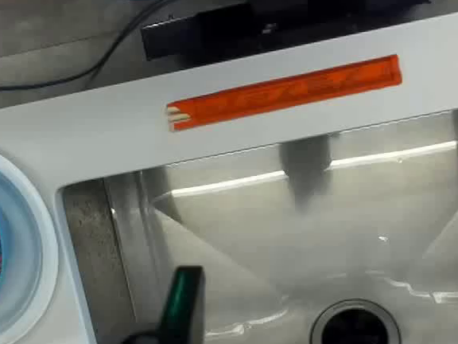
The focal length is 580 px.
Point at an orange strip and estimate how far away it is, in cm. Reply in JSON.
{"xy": [284, 91], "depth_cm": 55.2}
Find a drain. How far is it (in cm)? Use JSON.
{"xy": [355, 341], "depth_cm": 76.9}
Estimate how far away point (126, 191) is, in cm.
76.0
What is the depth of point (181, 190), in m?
0.754
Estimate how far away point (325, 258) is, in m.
0.748
